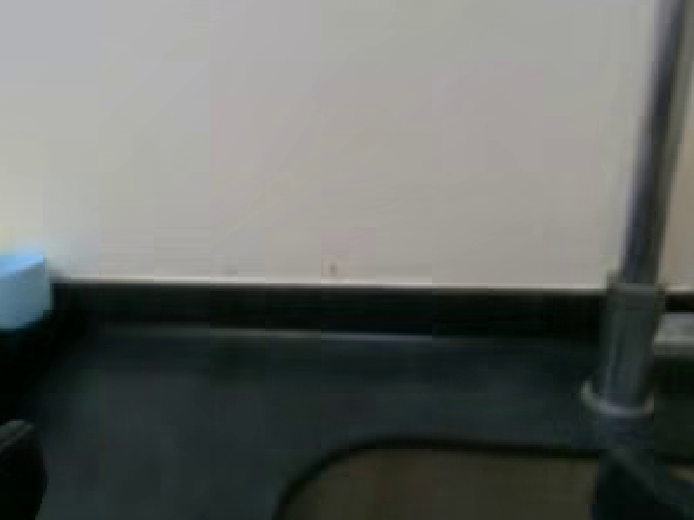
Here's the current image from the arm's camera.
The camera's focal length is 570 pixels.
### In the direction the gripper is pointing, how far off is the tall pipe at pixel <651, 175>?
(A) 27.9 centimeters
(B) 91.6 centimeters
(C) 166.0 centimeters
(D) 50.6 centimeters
(A)

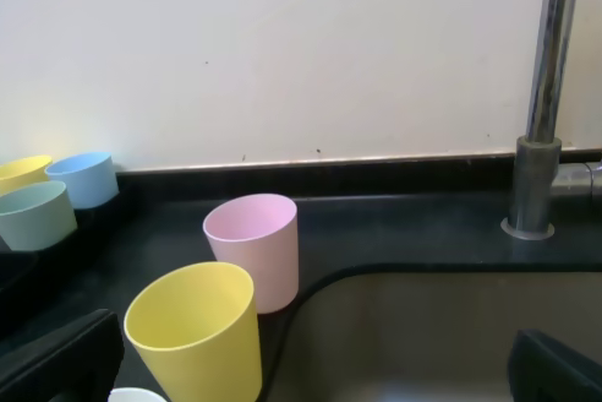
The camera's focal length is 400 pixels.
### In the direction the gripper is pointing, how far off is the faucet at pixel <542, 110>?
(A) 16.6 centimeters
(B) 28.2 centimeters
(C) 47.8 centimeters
(B)

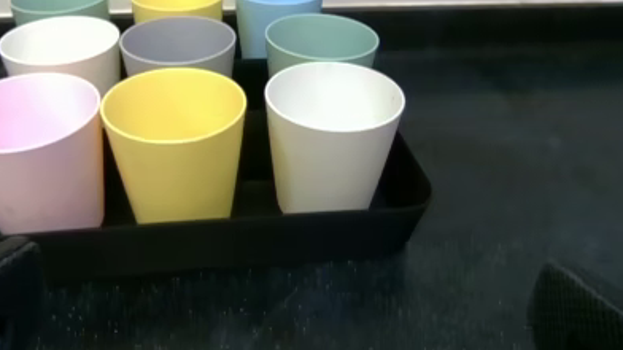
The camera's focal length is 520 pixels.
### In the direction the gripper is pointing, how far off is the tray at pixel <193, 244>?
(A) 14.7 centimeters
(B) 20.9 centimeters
(A)

